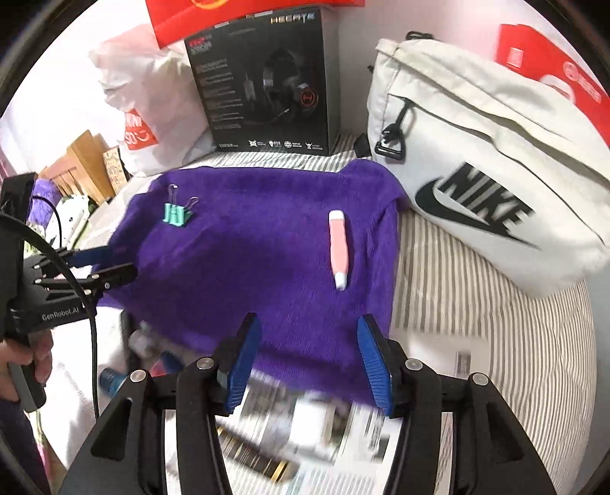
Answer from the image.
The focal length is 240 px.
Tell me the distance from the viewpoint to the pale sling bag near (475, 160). 6.2 inches.
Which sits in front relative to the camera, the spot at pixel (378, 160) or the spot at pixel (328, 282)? The spot at pixel (328, 282).
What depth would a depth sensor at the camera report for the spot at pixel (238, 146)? 14.3 inches.
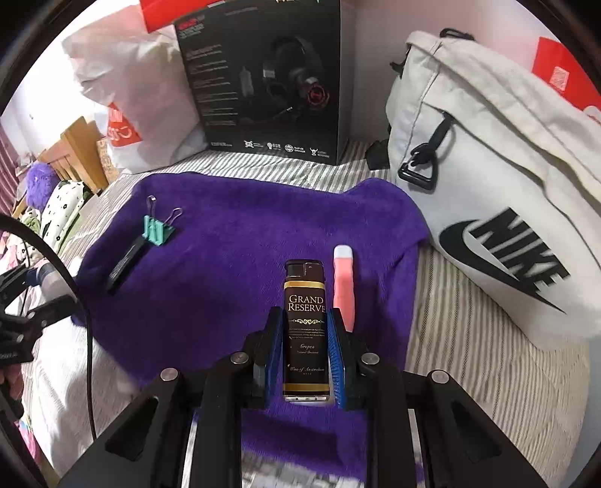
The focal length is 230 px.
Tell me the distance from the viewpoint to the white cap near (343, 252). 7.7 inches.
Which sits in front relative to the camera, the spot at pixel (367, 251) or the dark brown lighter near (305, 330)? The dark brown lighter near (305, 330).
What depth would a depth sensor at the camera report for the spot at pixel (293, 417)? 5.4 inches.
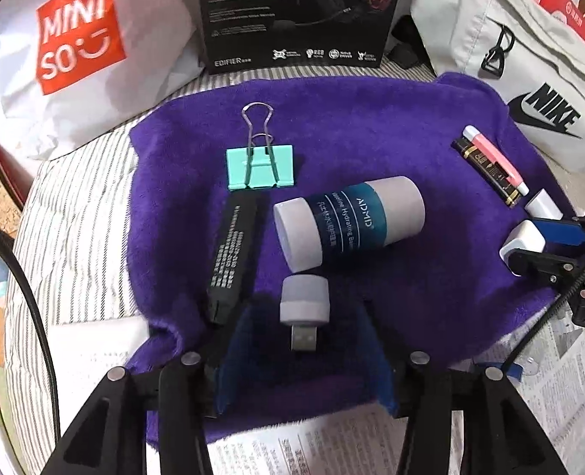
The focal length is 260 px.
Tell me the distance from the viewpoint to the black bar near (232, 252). 5.3 inches.
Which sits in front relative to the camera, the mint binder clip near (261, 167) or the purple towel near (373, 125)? The mint binder clip.
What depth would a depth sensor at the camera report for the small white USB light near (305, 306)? 4.4 inches.
